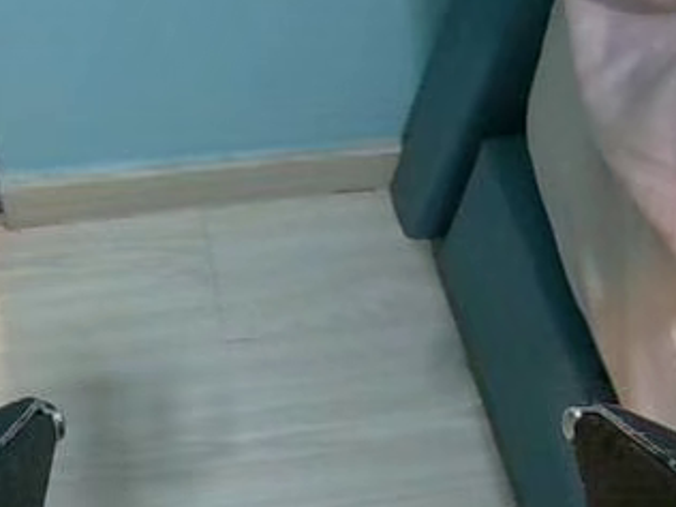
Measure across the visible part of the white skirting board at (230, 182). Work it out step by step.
Actual span ≈ 40.7 cm
Edges: (6, 203), (391, 167)
Span in pixels = √((391 − 6)² + (203 − 167)²) = 387 px
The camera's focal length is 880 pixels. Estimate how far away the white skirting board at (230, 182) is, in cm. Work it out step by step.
Distance = focal length × actual span / span in pixels = 880 × 40.7 / 387 = 92.5 cm
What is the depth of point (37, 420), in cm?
10.1
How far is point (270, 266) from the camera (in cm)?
93.3
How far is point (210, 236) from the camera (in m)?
0.945
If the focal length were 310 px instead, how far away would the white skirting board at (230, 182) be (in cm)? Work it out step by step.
Distance = focal length × actual span / span in pixels = 310 × 40.7 / 387 = 32.6 cm
